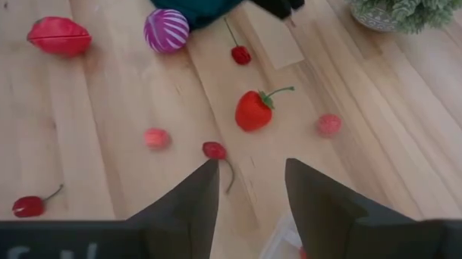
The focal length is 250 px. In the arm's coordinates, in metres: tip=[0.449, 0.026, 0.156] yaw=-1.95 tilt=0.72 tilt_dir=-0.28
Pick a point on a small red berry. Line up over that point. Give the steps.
Small red berry: pixel (215, 151)
Going straight down, the gripper lands at: (256, 195)
Offset right in the picture ≈ -0.042 m
Offset up in the picture ≈ 0.045 m
Picture right, in the arm's axes = (cos(yaw), sin(yaw)) = (cos(-1.95), sin(-1.95)) = (-0.370, -0.929)
Picture up, in the arm's axes = (-sin(yaw), cos(yaw)) = (0.929, -0.370)
Move = offset right × picture right + offset up × picture up = -0.042 × (-0.370, -0.929) + 0.045 × (0.929, -0.370) = (0.057, 0.022) m
Target = tip + move = (0.449, 0.026) + (0.057, 0.022) = (0.506, 0.048) m
Distance to move = √(0.057² + 0.022²) = 0.061 m
Already lined up (within 0.02 m)? 0.061 ≥ 0.02, so no
